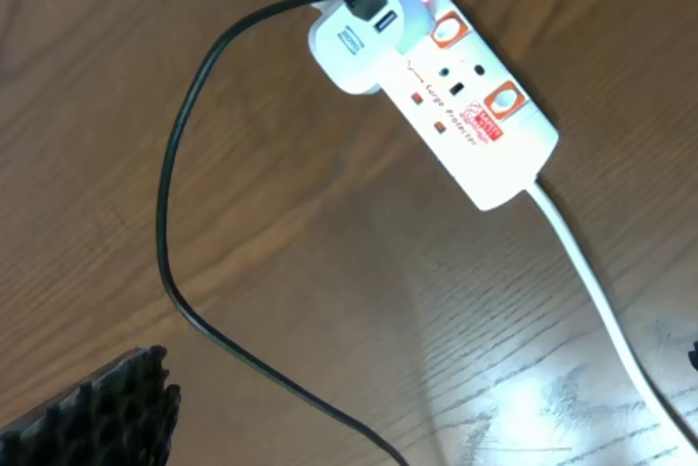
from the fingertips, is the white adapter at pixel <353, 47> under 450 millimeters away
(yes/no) yes
